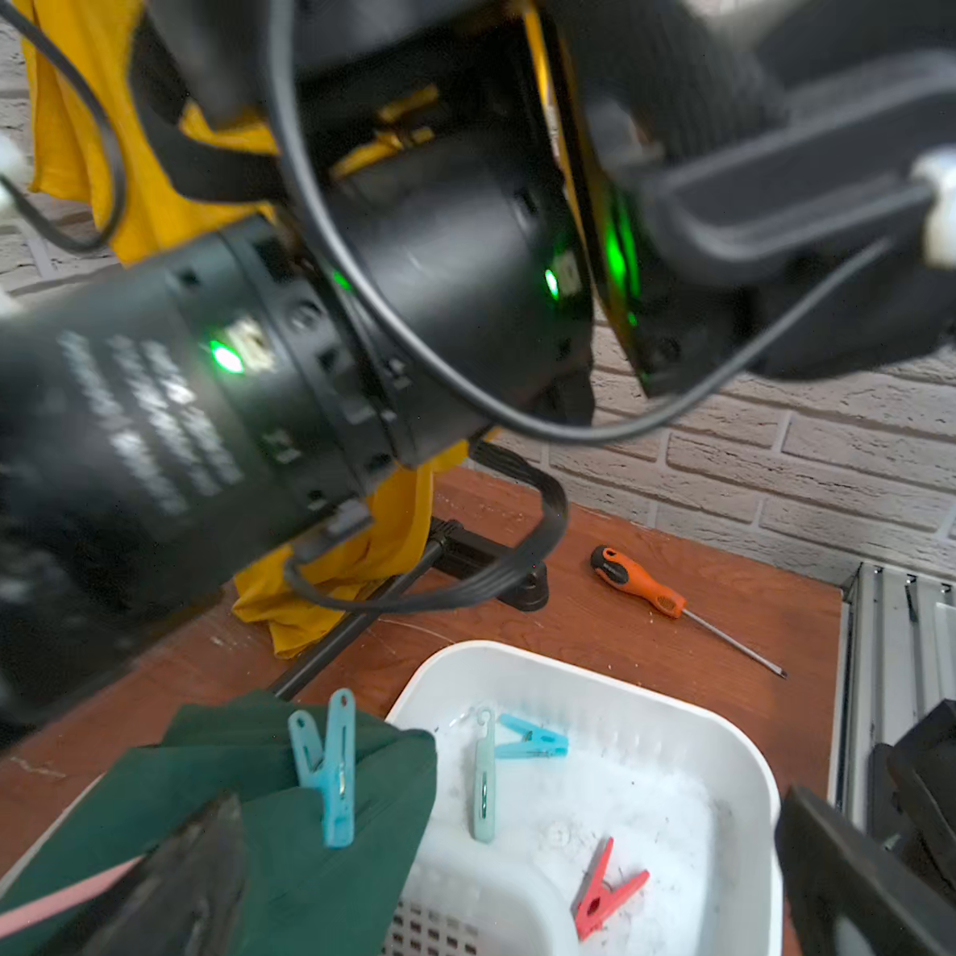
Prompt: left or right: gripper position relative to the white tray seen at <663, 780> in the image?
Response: left

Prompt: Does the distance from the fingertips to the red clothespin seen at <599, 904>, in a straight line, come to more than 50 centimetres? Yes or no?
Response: No

